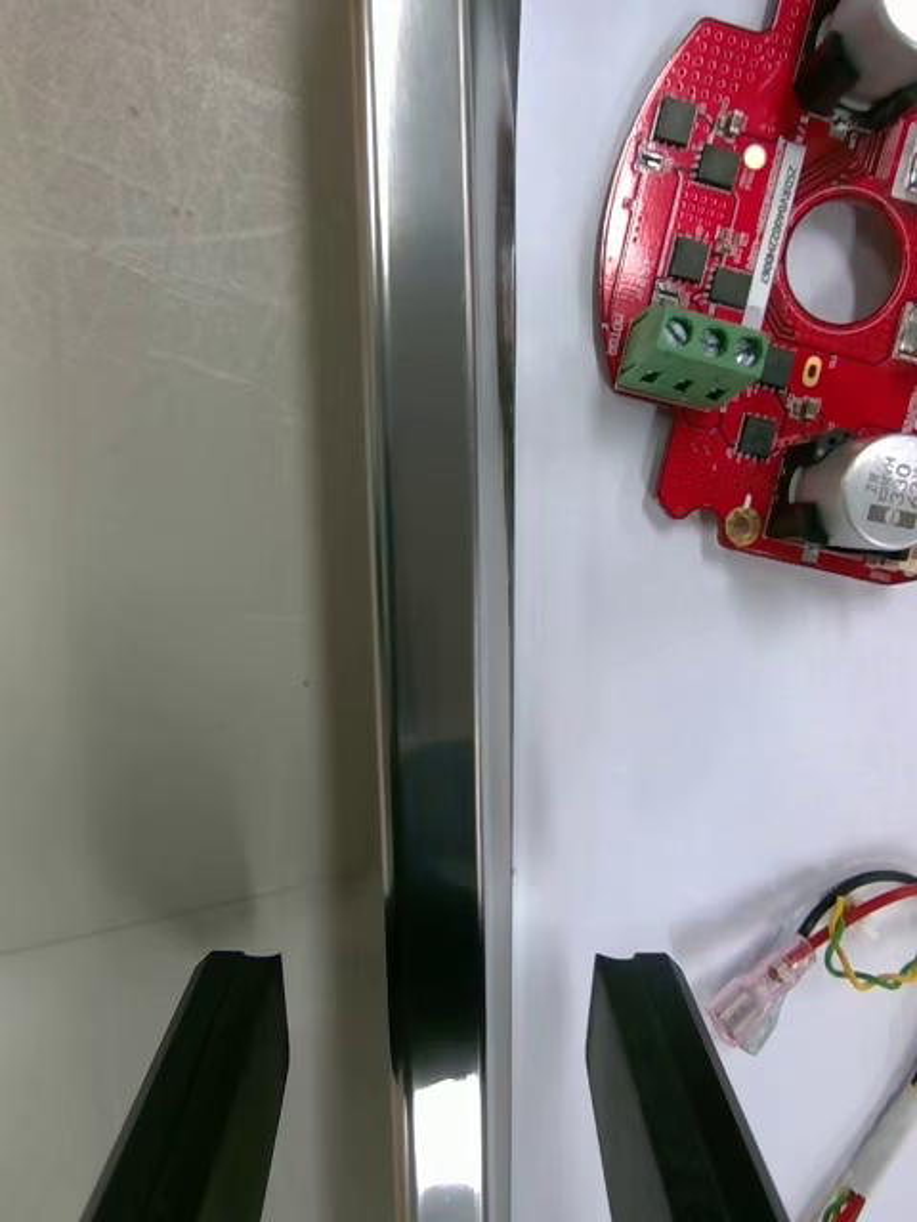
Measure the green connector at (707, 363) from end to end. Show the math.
Real size ≈ 1.9 cm
Edges: (627, 342), (760, 377)
Size in the image = √((760 - 627)² + (377 - 342)²) = 138 px
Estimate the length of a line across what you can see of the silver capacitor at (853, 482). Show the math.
Real size ≈ 1.5 cm
Edges: (853, 442), (853, 548)
Size in the image = 548 - 442 = 106 px
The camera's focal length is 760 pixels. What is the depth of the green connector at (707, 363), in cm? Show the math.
Distance = focal length · real size / size in the image = 760 · 1.9 / 138 = 10.5 cm
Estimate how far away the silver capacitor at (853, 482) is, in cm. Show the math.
Distance = focal length · real size / size in the image = 760 · 1.5 / 106 = 10.8 cm
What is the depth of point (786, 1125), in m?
0.147
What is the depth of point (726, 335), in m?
0.100
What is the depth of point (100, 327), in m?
0.097
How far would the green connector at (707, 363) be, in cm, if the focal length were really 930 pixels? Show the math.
Distance = focal length · real size / size in the image = 930 · 1.9 / 138 = 12.8 cm
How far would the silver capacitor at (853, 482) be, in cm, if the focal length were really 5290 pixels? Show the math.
Distance = focal length · real size / size in the image = 5290 · 1.5 / 106 = 74.9 cm
